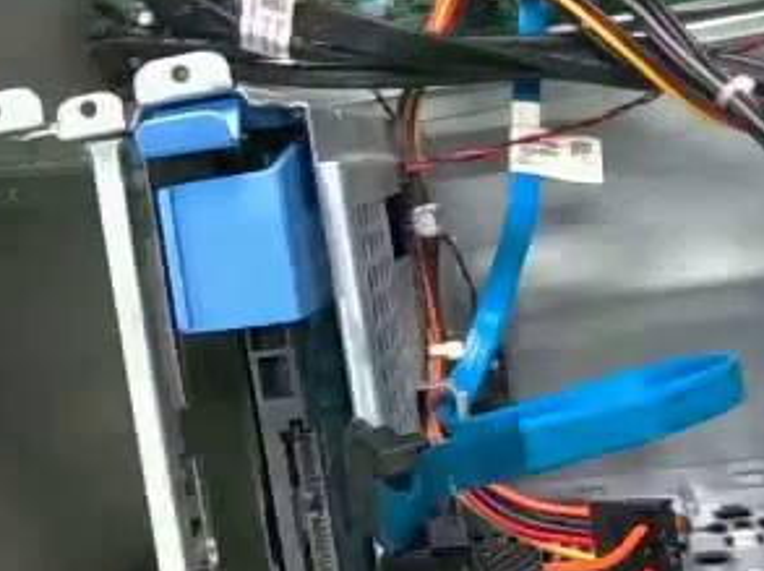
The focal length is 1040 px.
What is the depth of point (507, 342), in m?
0.331
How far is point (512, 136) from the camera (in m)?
0.263
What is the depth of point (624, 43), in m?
0.249
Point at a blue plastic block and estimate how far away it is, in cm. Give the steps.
Position in the image: (241, 233)
Edge pixels: (164, 253), (319, 229)
Size in pixels = √((319 - 164)² + (253 - 229)²) = 157 px
Physical size ≈ 2.8 cm
Depth = focal length × physical size / size in pixels = 1040 × 2.8 / 157 = 18.5 cm
